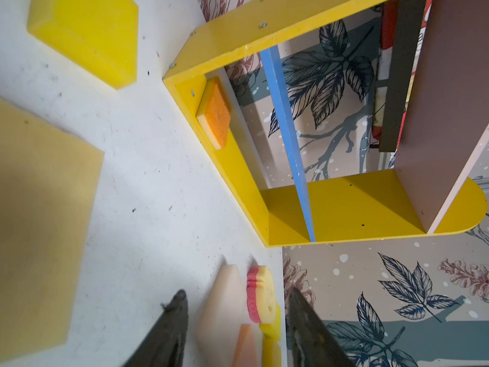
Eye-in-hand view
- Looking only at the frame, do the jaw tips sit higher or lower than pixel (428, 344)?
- Higher.
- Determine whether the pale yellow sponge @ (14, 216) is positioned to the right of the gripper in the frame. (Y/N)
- N.
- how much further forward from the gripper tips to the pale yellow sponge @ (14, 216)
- Around 0.026 meters.
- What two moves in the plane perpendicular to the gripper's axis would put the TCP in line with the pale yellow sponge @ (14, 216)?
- Left by 0.113 meters; up by 0.025 meters.
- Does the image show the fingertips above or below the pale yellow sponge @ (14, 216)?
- Below.
